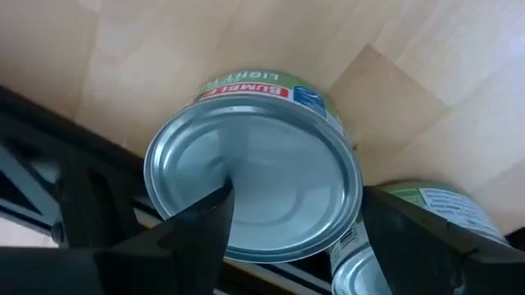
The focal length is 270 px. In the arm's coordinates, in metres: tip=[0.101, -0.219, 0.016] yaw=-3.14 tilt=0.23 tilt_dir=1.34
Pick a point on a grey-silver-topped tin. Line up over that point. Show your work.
Grey-silver-topped tin: at (255, 184)
Where the gripper would land: (289, 196)
Offset right in the image ≈ -0.013 m
Offset up in the image ≈ 0.007 m
Image right, in the arm's axes = (cos(yaw), sin(yaw)) = (cos(-3.14), sin(-3.14)) = (-1.000, -0.002)
Image up, in the arm's axes = (-sin(yaw), cos(yaw)) = (0.002, -1.000)
Move = offset right * image right + offset up * image up = -0.013 * (-1.000, -0.002) + 0.007 * (0.002, -1.000) = (0.013, -0.007) m
Target = tip + move = (0.101, -0.219) + (0.013, -0.007) = (0.114, -0.226) m
Distance to move = sqrt(0.013^2 + (-0.007)^2) = 0.015 m
Lined up before moving (within 0.02 m)? 0.015 < 0.02, so yes
